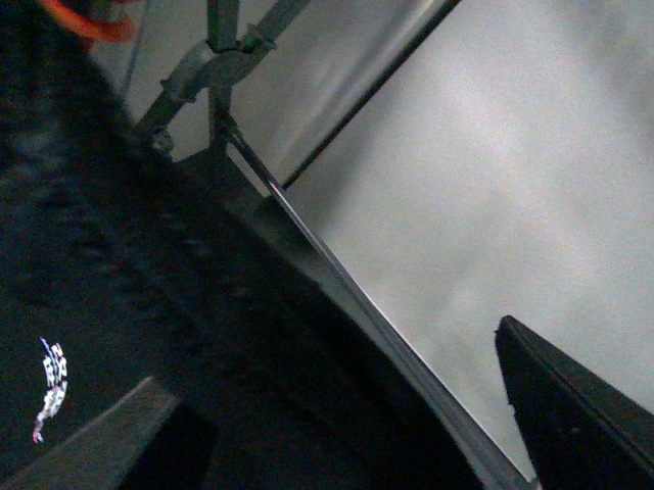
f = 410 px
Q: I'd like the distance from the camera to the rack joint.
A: About 61.5 cm
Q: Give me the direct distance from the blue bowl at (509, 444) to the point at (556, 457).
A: Not in view
